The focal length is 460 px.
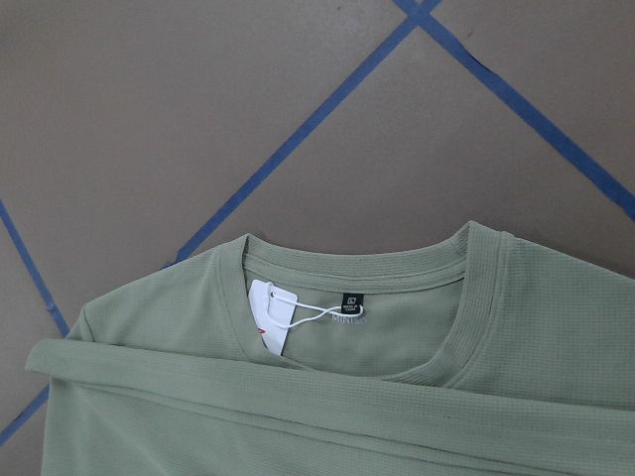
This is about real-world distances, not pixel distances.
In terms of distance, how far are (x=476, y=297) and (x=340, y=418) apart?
0.389ft

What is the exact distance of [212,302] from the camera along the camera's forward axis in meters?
0.353

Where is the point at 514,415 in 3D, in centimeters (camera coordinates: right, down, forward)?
(11.3, 10.3, 26.4)

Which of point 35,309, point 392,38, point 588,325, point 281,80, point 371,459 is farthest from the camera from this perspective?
point 35,309

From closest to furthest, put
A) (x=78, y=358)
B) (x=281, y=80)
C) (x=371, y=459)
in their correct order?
1. (x=371, y=459)
2. (x=281, y=80)
3. (x=78, y=358)

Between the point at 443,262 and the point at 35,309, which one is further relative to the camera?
the point at 35,309

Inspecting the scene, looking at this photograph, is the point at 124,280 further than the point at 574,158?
Yes

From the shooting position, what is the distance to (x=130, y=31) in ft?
1.386

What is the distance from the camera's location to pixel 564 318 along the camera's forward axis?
0.868ft

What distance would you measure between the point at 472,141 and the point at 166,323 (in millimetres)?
268

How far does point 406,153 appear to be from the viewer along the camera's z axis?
0.311 meters

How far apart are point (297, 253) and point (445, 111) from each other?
14.1 centimetres

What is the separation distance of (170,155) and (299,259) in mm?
151

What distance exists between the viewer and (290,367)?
1.069 feet

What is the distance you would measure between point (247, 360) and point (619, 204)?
26.1 centimetres

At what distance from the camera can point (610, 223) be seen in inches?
10.30

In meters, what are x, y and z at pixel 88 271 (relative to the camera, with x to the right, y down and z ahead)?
(-0.205, 0.031, 0.408)

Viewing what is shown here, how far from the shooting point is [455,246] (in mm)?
292

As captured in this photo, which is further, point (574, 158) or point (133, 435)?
point (133, 435)

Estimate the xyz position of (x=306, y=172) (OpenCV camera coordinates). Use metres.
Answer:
(-0.009, -0.048, 0.339)

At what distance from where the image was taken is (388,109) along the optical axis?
31.9 centimetres

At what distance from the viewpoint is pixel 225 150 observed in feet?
1.204

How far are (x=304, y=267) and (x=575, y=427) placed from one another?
190 mm
